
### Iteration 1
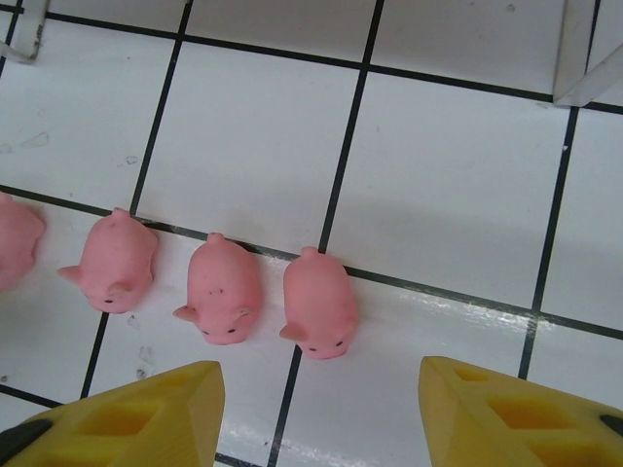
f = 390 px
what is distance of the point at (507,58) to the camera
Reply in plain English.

It's about 18.3 cm away.

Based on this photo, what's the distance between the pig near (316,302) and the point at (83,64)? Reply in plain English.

Roughly 18.3 cm.


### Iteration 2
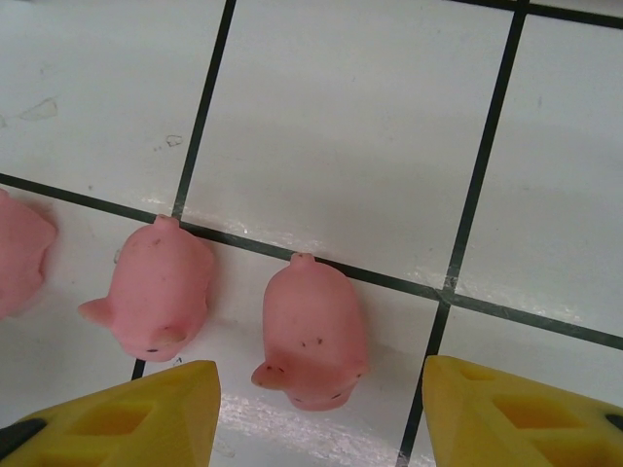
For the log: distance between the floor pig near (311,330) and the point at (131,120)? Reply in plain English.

Best guess: 10.4 cm.

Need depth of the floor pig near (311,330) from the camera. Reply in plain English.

It's about 10.9 cm away.

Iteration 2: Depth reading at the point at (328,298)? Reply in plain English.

About 11.0 cm from the camera.

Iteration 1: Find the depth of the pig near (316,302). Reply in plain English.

Close to 15.8 cm.

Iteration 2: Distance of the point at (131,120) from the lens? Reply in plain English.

14.5 cm, roughly.

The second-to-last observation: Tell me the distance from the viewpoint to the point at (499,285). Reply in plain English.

Approximately 17.4 cm.

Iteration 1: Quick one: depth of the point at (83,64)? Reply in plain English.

The point at (83,64) sits about 20.9 cm away.

